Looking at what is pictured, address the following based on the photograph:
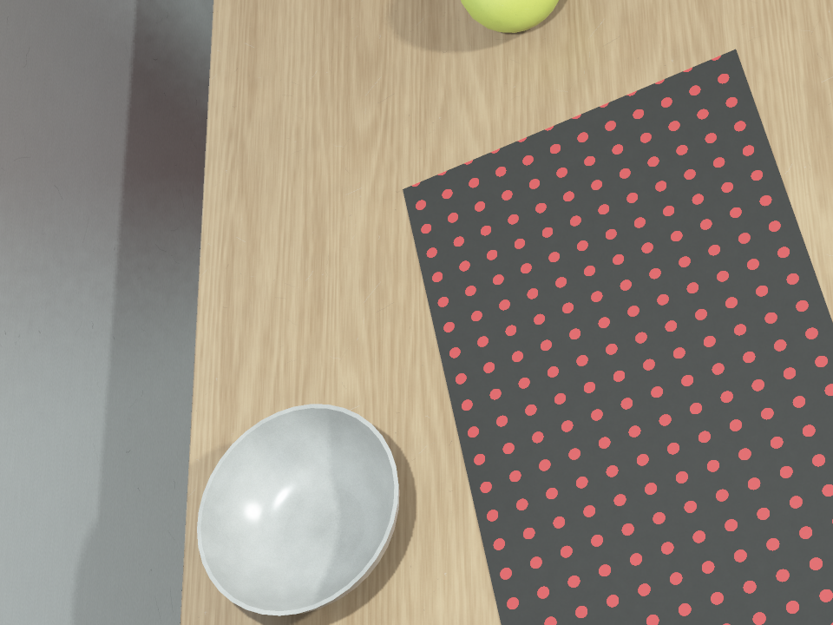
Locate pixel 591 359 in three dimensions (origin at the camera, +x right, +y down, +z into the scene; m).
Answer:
(0.116, 0.031, 1.337)

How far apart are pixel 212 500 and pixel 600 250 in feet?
1.03

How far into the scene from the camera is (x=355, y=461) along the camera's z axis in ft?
4.47

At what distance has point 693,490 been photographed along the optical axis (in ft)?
4.15

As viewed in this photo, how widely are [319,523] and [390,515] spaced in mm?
62

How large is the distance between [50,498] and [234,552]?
0.690 feet

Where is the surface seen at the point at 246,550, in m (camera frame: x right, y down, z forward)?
(-0.115, 0.161, 1.363)

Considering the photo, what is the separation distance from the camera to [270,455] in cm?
137.8

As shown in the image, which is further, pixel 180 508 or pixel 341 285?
pixel 180 508

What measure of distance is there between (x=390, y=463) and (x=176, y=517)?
1.364 feet

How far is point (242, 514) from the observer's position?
137.3 centimetres

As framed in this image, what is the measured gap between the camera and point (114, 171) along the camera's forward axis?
1694 millimetres

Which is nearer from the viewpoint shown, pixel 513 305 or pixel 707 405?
pixel 707 405

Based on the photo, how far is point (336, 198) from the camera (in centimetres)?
148.7

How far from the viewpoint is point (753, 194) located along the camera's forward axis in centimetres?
134.2

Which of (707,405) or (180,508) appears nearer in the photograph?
(707,405)

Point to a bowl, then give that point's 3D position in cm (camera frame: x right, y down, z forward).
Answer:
[298,510], at (-8.0, 13.5, 137.5)

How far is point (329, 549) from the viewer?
1352 mm
